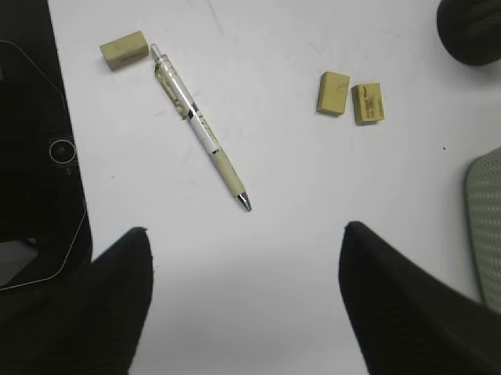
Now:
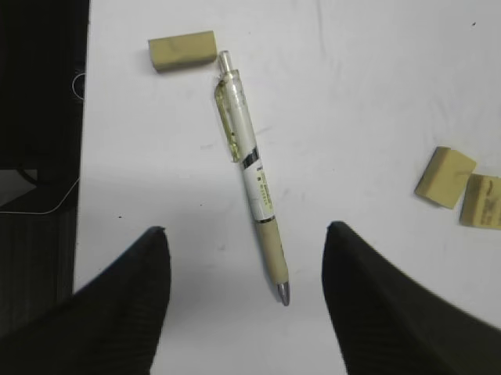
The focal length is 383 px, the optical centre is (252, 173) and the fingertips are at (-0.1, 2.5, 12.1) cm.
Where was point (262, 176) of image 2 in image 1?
[204, 121]
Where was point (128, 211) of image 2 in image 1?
[117, 170]
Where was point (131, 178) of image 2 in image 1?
[113, 146]
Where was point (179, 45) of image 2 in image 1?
[121, 44]
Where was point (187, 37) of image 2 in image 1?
[125, 38]
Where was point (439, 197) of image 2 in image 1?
[331, 106]
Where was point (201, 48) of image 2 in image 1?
[135, 43]
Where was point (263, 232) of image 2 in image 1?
[216, 160]
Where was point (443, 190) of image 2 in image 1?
[332, 101]
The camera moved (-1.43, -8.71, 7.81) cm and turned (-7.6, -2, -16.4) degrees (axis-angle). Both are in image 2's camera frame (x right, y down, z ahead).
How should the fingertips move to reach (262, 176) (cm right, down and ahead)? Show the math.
Match in image 1: (204, 121)
Lens distortion: small
With the camera's turn undone = (204, 121) rotated by (7.6, 2, 16.4) degrees = (241, 59)
Disparity in y = 59 - 176 = -117 px
Pixels from centre = 59 - 173 = -114 px
Depth = (focal length * move down - pixels from centre * move ahead) / disparity = (383 * (-8.71) - (-114) * 7.81) / (-117) = (-3335.93 - (-890.34)) / (-117) = -2445.59 / (-117) = 20.9 cm
Right of the camera = (x - centre x) * depth / focal length = (262 - 252) * 20.9 / 383 = 0.5 cm
Down from the camera = (y - centre y) * depth / focal length = (176 - 173) * 20.9 / 383 = 0.2 cm
Offset = (right, down, depth) - fingertips = (0.5, 0.2, 20.9) - (-0.1, 2.5, 12.1) = (0.6, -2.3, 8.8) cm
Would the fingertips close on that exact spot? no
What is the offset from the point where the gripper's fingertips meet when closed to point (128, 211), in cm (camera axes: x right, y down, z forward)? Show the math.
Match in image 1: (117, 170)
Lens distortion: small
With the camera's turn undone = (117, 170) rotated by (7.6, 2, 16.4) degrees = (143, 83)
Disparity in y = 83 - 211 = -128 px
Pixels from centre = 83 - 173 = -90 px
Depth = (focal length * move down - pixels from centre * move ahead) / disparity = (383 * (-8.71) - (-90) * 7.81) / (-128) = (-3335.93 - (-702.9)) / (-128) = -2633.03 / (-128) = 20.6 cm
Right of the camera = (x - centre x) * depth / focal length = (128 - 252) * 20.6 / 383 = -6.7 cm
Down from the camera = (y - centre y) * depth / focal length = (211 - 173) * 20.6 / 383 = 2.0 cm
Offset = (right, down, depth) - fingertips = (-6.7, 2.0, 20.6) - (-0.1, 2.5, 12.1) = (-6.6, -0.5, 8.5) cm
Would the fingertips close on that exact spot? no
